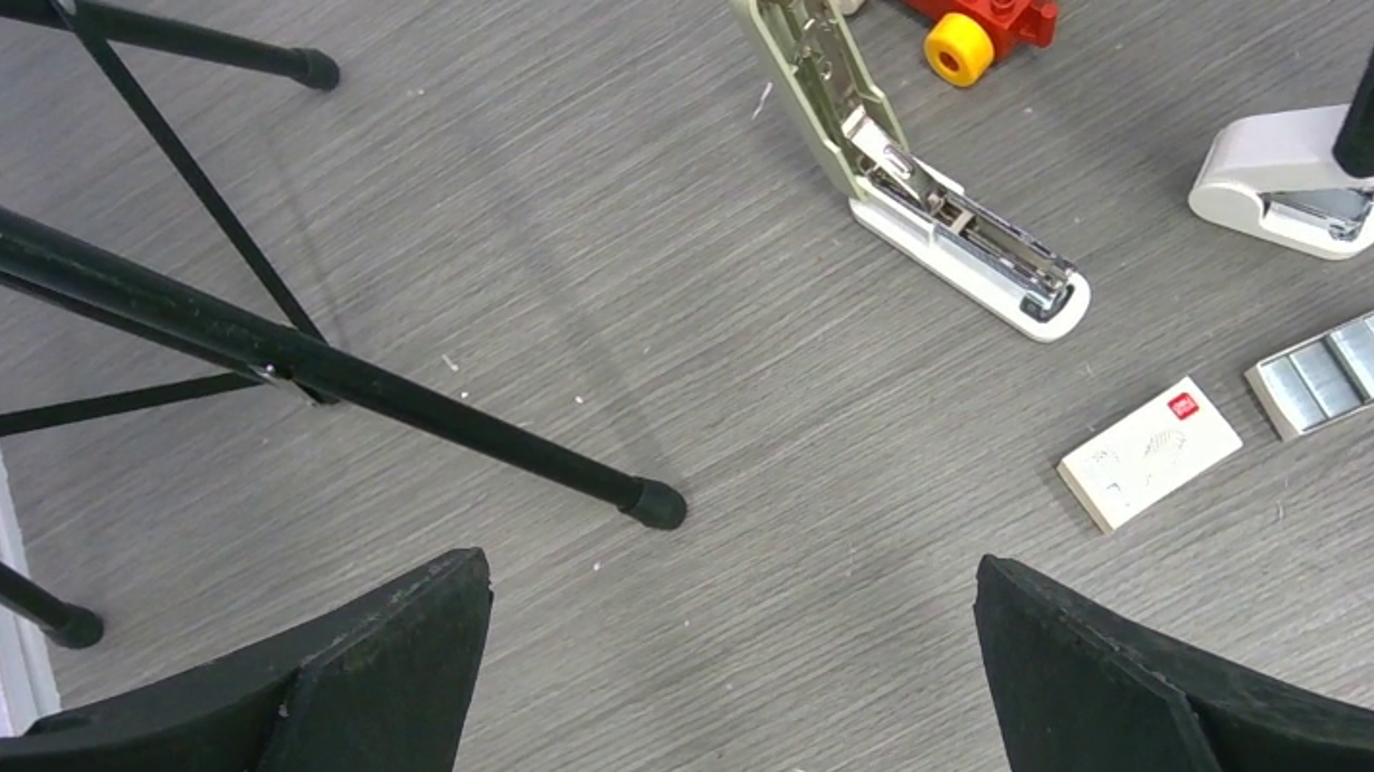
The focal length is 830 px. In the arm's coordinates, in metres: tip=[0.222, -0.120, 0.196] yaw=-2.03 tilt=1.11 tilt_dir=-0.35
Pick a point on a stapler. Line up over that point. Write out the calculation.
Stapler: pixel (1274, 191)
Where the gripper would land: (832, 614)
Error right in the image ≈ 0.175 m
Error up in the image ≈ 0.157 m
Image right, in the arm's axes = (cos(yaw), sin(yaw)) = (cos(-2.03), sin(-2.03)) = (-0.443, -0.896)
Image up, in the arm's axes = (-sin(yaw), cos(yaw)) = (0.896, -0.443)
Move = error right × image right + error up × image up = 0.175 × (-0.443, -0.896) + 0.157 × (0.896, -0.443) = (0.063, -0.226) m
Goal = tip + move = (0.222, -0.120) + (0.063, -0.226) = (0.285, -0.346) m
Length of the move = √(0.063² + (-0.226)²) = 0.235 m
Lined up to begin with (within 0.02 m)? 0.235 ≥ 0.02, so no
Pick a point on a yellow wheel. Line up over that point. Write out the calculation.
Yellow wheel: pixel (957, 39)
Where the gripper would land: (832, 614)
Error right in the image ≈ 0.060 m
Error up in the image ≈ 0.225 m
Image right, in the arm's axes = (cos(yaw), sin(yaw)) = (cos(-2.03), sin(-2.03)) = (-0.443, -0.896)
Image up, in the arm's axes = (-sin(yaw), cos(yaw)) = (0.896, -0.443)
Move = error right × image right + error up × image up = 0.060 × (-0.443, -0.896) + 0.225 × (0.896, -0.443) = (0.175, -0.153) m
Goal = tip + move = (0.222, -0.120) + (0.175, -0.153) = (0.397, -0.273) m
Length of the move = √(0.175² + (-0.153)²) = 0.232 m
Lined up to begin with (within 0.02 m)? 0.232 ≥ 0.02, so no
